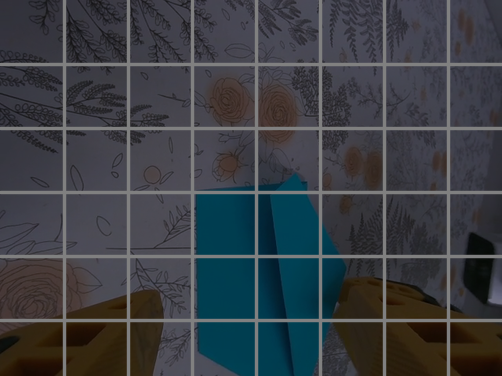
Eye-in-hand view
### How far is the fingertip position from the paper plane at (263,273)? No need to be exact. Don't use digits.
One hundred twenty-six millimetres

